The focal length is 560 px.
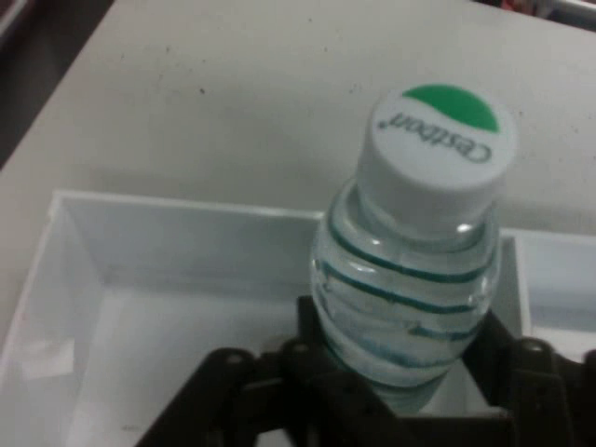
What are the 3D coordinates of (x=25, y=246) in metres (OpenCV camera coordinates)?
(-0.152, 0.013, 0.318)

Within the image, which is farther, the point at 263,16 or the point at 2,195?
the point at 263,16

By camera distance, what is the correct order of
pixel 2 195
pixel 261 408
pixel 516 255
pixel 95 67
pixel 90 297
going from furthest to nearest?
pixel 95 67 → pixel 2 195 → pixel 90 297 → pixel 516 255 → pixel 261 408

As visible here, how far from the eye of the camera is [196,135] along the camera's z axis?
35.5cm

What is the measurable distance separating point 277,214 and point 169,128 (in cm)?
14.2

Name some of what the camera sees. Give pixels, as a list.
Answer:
- bottle [410,280]

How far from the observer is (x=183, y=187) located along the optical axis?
0.338m

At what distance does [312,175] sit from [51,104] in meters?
0.173

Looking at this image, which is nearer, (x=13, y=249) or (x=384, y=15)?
(x=13, y=249)

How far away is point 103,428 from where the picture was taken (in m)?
0.273

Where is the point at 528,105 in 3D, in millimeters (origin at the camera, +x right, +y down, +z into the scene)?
(151, -77, 373)

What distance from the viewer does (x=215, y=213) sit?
0.250m

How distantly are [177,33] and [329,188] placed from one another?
0.523 feet

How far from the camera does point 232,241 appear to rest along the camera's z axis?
27.0 centimetres

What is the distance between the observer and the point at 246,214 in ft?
0.817

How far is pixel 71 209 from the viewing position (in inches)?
9.92

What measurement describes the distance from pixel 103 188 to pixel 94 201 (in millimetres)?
94

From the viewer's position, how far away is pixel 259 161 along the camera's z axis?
0.348 meters
